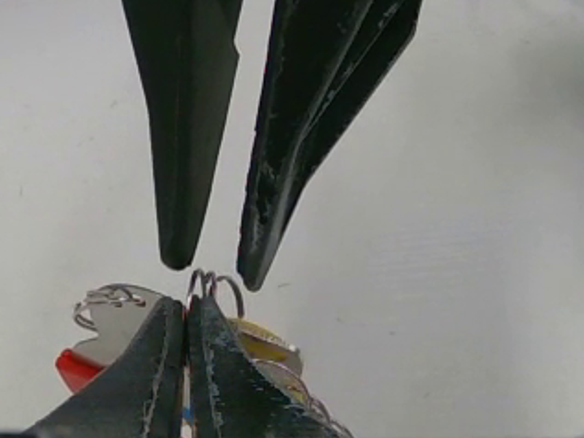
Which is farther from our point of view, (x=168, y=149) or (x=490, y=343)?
(x=490, y=343)

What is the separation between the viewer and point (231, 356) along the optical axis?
4.29 inches

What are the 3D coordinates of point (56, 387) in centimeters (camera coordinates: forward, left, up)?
(32.8, 11.1, -8.0)

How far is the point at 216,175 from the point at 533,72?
0.182 m

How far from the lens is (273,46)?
0.441 feet

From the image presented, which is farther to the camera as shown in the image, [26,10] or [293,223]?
[26,10]

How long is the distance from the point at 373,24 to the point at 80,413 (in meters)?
0.106

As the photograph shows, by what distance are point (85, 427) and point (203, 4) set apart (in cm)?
9.1

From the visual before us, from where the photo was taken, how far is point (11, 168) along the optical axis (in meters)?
0.462

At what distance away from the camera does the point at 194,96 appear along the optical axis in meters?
0.146

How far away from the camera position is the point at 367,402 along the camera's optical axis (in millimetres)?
294

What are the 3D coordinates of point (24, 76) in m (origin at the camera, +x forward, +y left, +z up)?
(0.545, 0.210, 0.112)

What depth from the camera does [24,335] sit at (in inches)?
13.96

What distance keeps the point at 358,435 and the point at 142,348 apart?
0.632 feet

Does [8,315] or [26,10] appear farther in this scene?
[26,10]

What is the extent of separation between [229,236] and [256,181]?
0.229 metres

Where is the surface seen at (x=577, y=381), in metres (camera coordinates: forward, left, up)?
(0.284, -0.105, -0.061)

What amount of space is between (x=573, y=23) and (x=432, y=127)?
0.113m

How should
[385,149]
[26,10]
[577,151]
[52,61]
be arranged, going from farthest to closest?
[26,10]
[52,61]
[385,149]
[577,151]

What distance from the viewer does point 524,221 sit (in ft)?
1.125

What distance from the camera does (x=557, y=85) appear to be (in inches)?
15.86

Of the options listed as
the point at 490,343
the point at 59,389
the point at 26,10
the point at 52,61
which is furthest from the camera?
the point at 26,10

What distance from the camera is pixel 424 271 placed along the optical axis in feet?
1.095
